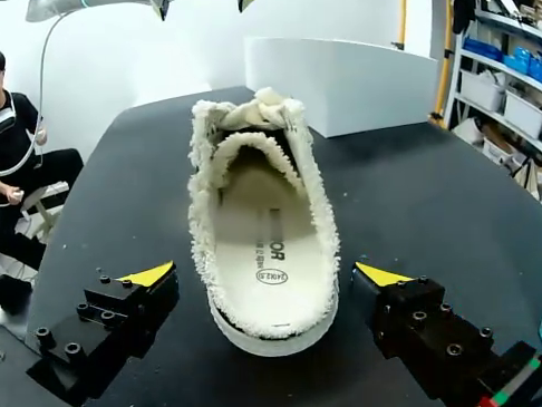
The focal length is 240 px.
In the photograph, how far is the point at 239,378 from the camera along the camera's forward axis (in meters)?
0.10

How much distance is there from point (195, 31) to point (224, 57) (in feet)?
0.80

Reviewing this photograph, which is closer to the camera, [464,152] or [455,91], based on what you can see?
[464,152]

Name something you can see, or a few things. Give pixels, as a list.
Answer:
- shoe [265, 201]

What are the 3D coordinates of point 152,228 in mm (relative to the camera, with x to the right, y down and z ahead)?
(-107, 24, 195)

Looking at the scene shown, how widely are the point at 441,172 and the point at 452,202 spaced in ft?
0.22

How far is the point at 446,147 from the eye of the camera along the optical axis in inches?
12.51

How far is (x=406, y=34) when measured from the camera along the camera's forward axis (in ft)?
4.58

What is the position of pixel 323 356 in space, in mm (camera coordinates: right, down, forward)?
(31, 90, 114)

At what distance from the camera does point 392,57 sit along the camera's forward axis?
0.28 m

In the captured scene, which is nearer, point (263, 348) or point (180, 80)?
point (263, 348)

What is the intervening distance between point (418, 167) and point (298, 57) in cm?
24.4

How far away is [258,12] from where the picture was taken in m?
1.06

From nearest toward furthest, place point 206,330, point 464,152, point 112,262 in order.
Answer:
point 206,330 → point 112,262 → point 464,152

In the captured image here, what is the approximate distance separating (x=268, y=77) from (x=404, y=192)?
1.188 ft

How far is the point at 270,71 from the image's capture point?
425 mm

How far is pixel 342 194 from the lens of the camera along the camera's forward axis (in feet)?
0.75

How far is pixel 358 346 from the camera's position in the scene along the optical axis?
117mm
